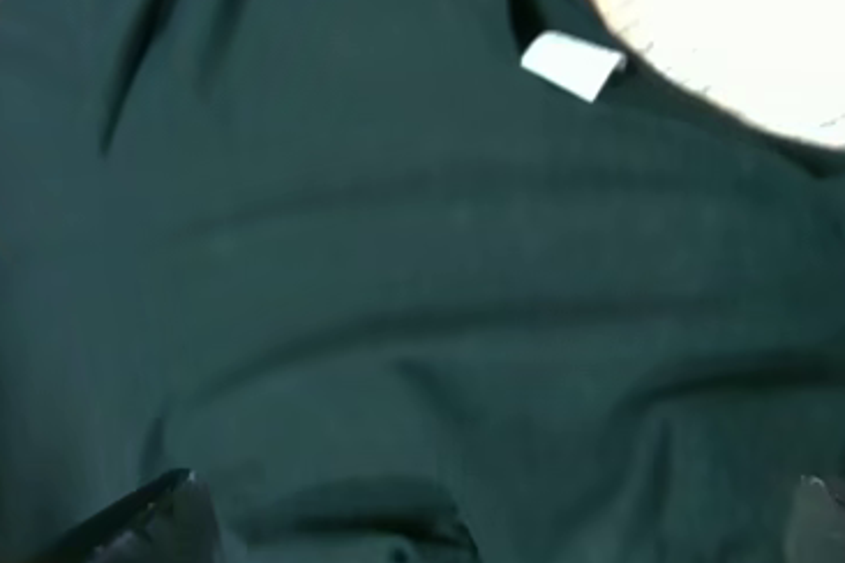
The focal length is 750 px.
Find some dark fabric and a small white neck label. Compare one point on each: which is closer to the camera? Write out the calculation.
Dark fabric: at (262, 250), depth ≈ 33.1 cm
Small white neck label: at (564, 58), depth ≈ 26.2 cm
Comparison: 26.2 < 33.1
Closer to the camera: small white neck label
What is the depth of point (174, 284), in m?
0.36
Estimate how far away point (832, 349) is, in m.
0.23
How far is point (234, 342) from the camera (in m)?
0.34
